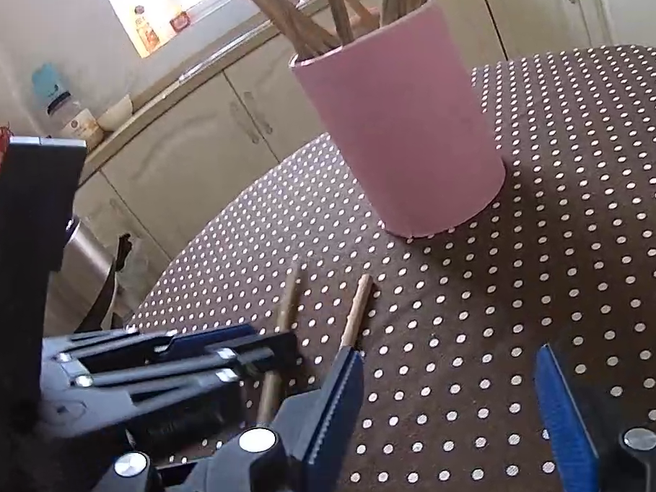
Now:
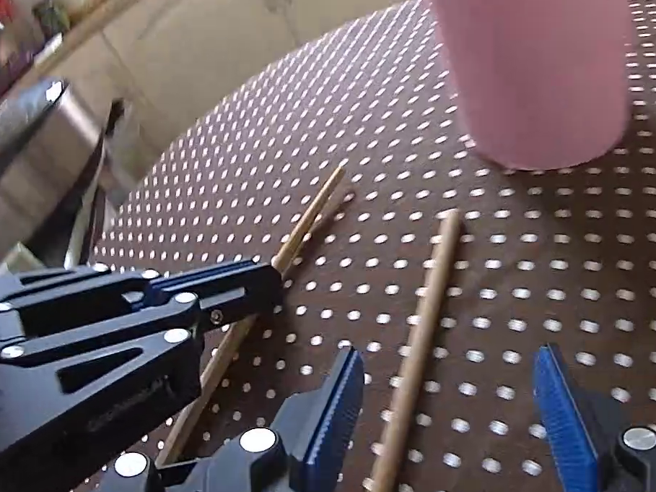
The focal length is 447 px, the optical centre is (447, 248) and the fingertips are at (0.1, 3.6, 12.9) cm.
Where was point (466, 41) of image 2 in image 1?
[350, 148]
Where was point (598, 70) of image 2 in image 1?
[461, 144]
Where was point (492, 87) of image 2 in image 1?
[383, 178]
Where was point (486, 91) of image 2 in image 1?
[380, 182]
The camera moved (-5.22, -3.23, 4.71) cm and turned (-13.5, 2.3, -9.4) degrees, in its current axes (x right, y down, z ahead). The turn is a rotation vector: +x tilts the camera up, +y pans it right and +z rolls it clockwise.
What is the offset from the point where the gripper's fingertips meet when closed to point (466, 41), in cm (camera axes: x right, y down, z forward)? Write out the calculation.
Same point in image 1: (350, 148)
Lens distortion: noticeable, but triangulation still works here
Corrected for the turn = (350, 148) rotated by (13.5, -2.3, 9.4) degrees = (350, 10)
Disparity in x = 350 - 466 = -116 px
Pixels from centre = 350 - 447 = -97 px
Depth = (focal length * move right - pixels from centre * move ahead) / disparity = (447 * (-5.22) - (-97) * 4.71) / (-116) = (-2333.34 - (-456.87)) / (-116) = -1876.47 / (-116) = 16.2 cm
Right of the camera ~ 0.7 cm
Down from the camera ~ -8.2 cm
From the fingertips = (right, down, depth) - fingertips = (0.7, -8.2, 16.2) - (0.1, 3.6, 12.9) = (0.6, -11.8, 3.3) cm
Is that point where the fingertips would close? no
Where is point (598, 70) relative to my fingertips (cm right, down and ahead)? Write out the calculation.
Same point in image 1: (461, 144)
Lens distortion: too large to triangulate
Depth ~ 14.9 cm
Right of the camera ~ 5.6 cm
Down from the camera ~ -6.6 cm
From the fingertips = (right, down, depth) - fingertips = (5.6, -6.6, 14.9) - (0.1, 3.6, 12.9) = (5.5, -10.2, 2.0) cm
Is that point where the fingertips would close? no
